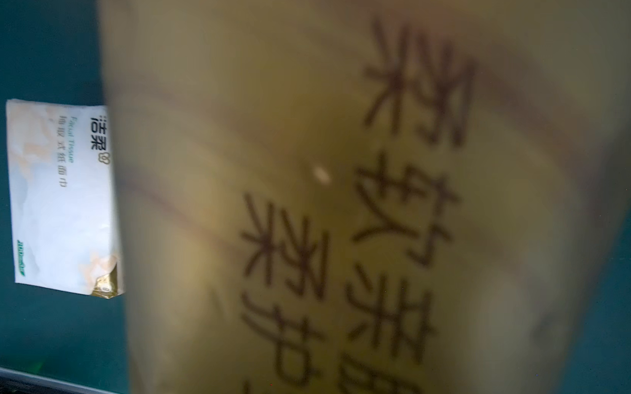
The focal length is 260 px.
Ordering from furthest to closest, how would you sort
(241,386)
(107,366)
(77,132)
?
(107,366), (77,132), (241,386)

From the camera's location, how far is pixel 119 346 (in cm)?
24.9

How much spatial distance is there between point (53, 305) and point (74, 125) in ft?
0.670

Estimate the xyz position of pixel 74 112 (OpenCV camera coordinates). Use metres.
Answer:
(-0.171, -0.056, 0.177)

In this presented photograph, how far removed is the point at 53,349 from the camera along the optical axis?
0.853ft

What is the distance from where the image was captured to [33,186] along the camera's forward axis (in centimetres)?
18.6

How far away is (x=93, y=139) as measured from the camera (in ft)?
0.581

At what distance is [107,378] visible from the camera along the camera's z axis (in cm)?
25.4

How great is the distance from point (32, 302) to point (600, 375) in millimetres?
530

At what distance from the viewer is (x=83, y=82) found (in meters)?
0.229

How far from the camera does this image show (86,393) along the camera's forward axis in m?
0.259

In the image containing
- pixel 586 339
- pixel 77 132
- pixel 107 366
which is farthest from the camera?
pixel 107 366

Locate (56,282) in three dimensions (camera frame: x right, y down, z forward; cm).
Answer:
(-20.5, 6.4, 19.1)

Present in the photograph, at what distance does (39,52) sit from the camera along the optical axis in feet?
0.761

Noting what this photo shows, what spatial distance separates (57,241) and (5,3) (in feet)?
0.726

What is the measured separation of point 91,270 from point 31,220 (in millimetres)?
61

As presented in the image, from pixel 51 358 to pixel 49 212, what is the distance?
0.644 ft

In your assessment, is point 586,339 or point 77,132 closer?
point 77,132

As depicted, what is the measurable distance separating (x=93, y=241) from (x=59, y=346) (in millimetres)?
184

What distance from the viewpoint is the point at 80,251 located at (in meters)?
0.184

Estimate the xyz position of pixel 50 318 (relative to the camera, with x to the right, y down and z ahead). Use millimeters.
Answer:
(-286, 122, 256)

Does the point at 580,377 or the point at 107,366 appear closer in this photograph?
the point at 580,377

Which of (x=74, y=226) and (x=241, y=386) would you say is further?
(x=74, y=226)
